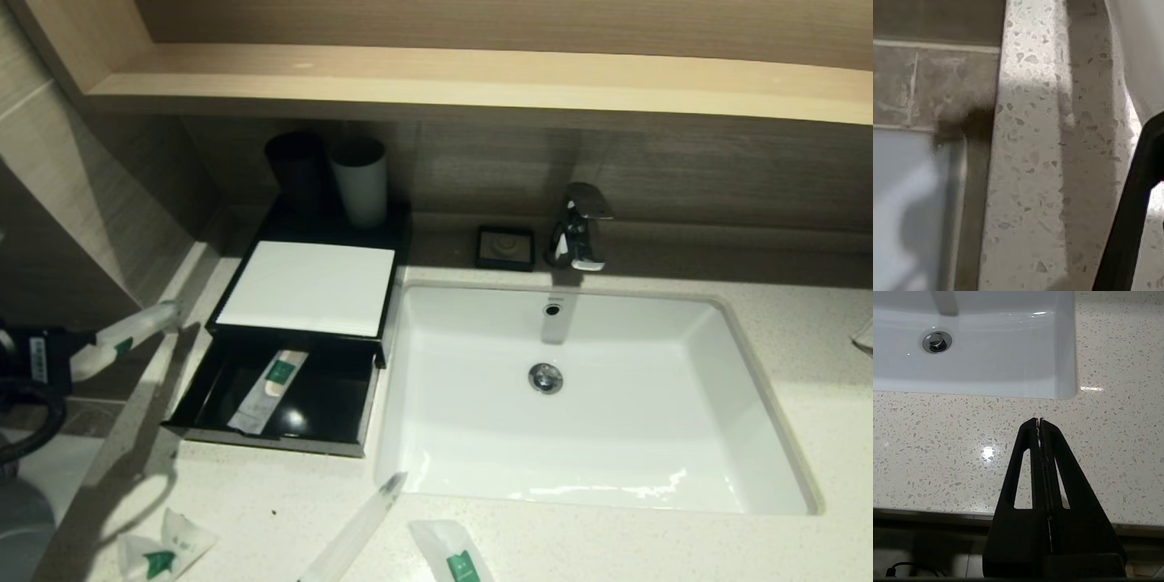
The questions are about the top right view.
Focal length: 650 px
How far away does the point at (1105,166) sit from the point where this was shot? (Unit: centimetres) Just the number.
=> 28.8
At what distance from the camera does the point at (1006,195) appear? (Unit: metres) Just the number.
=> 0.295
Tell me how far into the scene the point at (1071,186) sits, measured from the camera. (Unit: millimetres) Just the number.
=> 290
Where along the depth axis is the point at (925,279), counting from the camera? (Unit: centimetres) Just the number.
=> 53.5
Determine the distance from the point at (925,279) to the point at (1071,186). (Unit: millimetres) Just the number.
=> 277
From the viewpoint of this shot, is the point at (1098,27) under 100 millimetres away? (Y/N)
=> N
